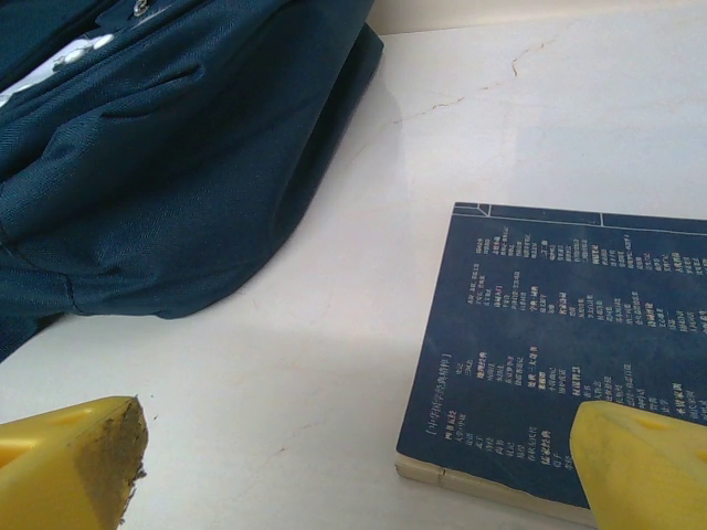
Using depth, how far is point (520, 193) from the navy book at pixel (574, 342)? 92 millimeters
Estimate the extra distance from the camera to point (78, 210) compared with point (632, 459). 87 millimeters
Point (378, 70) further away than the navy book at pixel (574, 342)? Yes
Is point (520, 193) farther from the camera than point (149, 394)? Yes
So how far away from us is the bag at pixel (177, 144) in this picture? 176 millimeters
Of point (442, 309) and point (505, 495), which has the smaller depth? Point (505, 495)
Estimate, in the real 3D scene, the distance from point (505, 495) to the bag at pixel (177, 144). 174 millimeters
